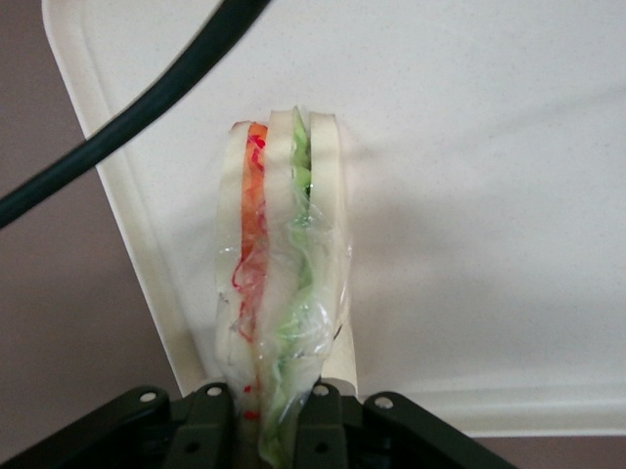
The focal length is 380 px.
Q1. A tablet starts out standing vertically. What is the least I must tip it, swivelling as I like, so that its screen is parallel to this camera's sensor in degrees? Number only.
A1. 68

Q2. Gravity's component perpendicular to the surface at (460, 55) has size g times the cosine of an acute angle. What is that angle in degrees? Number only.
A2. 1

